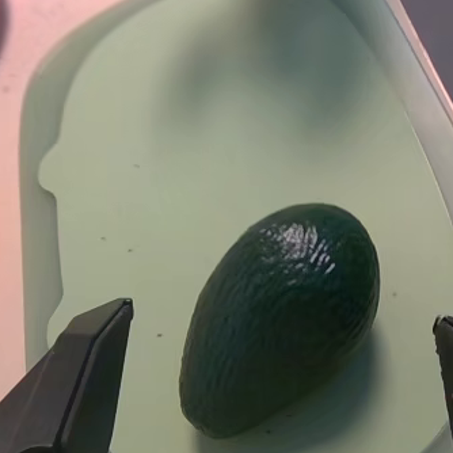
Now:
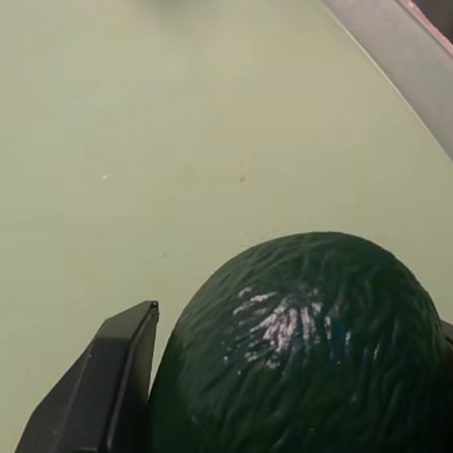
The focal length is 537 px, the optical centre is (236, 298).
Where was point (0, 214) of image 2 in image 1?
[160, 181]
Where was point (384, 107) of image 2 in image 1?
[419, 180]
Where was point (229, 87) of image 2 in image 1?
[328, 143]
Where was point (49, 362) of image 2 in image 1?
[163, 275]
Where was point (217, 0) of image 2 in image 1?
[338, 88]
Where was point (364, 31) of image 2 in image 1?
[423, 131]
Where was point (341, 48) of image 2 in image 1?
[405, 137]
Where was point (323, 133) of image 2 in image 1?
[377, 185]
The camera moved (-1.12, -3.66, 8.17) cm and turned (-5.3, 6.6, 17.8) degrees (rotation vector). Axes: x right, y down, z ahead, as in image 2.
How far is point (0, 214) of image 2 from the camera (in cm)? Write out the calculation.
Same point in image 1: (160, 181)
Lens distortion: small
Without the rotation = (160, 181) rotated by (5.3, -6.6, -17.8) degrees = (52, 165)
Shift in x = 52 - 0 = 52 px
Pixels from centre = 52 - 236 = -184 px
Depth = (focal length * move right - pixels from centre * move ahead) / shift = (537 * (-1.12) - (-184) * 8.17) / 52 = (-601.44 - (-1503.28)) / 52 = 901.84 / 52 = 17.3 cm
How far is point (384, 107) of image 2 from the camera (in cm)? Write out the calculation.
Same point in image 1: (419, 180)
Lens distortion: small
Without the rotation = (419, 180) rotated by (5.3, -6.6, -17.8) degrees = (306, 90)
Shift in x = 306 - 384 = -78 px
Pixels from centre = 306 - 236 = 70 px
Depth = (focal length * move right - pixels from centre * move ahead) / shift = (537 * (-1.12) - 70 * 8.17) / (-78) = (-601.44 - 571.9) / (-78) = -1173.34 / (-78) = 15.0 cm
